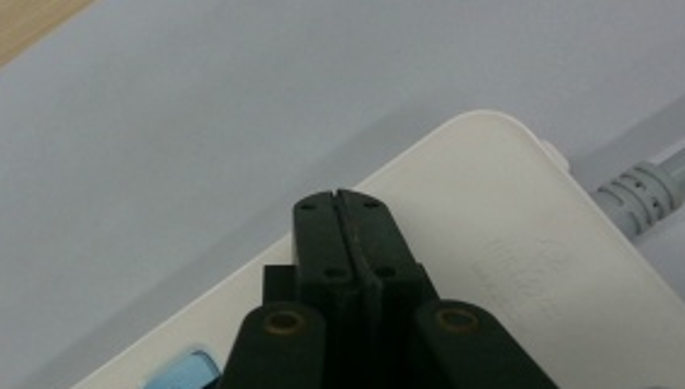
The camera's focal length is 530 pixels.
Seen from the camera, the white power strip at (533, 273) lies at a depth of 11 cm.
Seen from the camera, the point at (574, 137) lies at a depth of 14 cm.
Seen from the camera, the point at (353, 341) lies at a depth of 8 cm.
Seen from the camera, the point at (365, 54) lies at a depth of 16 cm.
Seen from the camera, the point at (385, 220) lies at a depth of 11 cm.
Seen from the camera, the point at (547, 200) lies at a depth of 11 cm.
